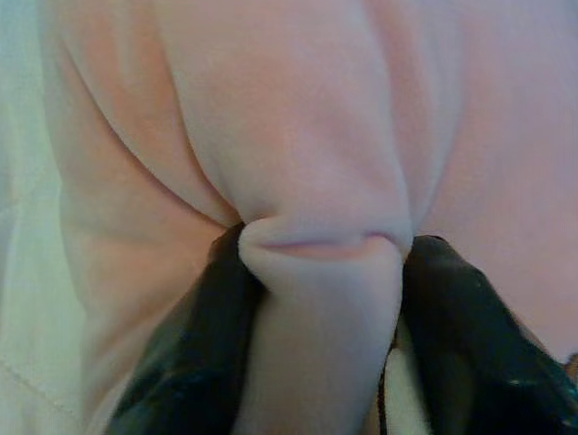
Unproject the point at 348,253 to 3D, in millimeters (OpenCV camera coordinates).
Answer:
(10, 6, 68)

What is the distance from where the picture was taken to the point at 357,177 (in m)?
0.070

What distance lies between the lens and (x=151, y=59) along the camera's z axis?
8.5 cm

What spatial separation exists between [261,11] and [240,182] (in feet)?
0.103

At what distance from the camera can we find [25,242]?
13.7 centimetres

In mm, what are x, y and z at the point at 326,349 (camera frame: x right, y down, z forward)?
(6, 22, 67)

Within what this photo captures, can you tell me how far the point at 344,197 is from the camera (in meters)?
0.068

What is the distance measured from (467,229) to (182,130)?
0.075 meters

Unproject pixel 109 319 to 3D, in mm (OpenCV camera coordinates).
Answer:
(-47, 26, 105)

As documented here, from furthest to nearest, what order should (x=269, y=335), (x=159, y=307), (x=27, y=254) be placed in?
(x=27, y=254) > (x=159, y=307) > (x=269, y=335)

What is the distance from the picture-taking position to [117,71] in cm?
9.1

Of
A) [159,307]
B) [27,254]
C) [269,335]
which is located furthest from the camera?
[27,254]

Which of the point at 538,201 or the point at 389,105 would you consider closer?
the point at 389,105

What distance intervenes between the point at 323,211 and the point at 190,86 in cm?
3.5

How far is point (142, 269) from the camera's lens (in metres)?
0.105

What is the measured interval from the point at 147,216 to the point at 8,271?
0.068 meters

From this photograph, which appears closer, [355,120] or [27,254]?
[355,120]

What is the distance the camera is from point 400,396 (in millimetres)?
68

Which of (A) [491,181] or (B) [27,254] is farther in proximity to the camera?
(B) [27,254]

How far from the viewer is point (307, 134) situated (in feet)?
0.225

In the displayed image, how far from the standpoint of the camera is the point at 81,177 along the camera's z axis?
11.1cm
